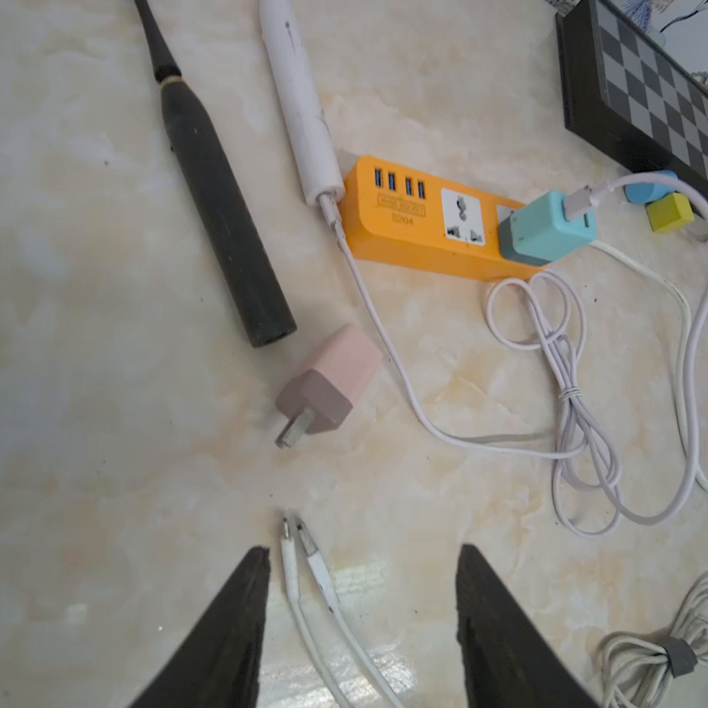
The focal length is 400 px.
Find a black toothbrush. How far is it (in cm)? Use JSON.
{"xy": [246, 266], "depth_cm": 19.4}
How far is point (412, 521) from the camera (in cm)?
22.9
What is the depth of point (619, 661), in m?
0.28
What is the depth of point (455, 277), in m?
0.29
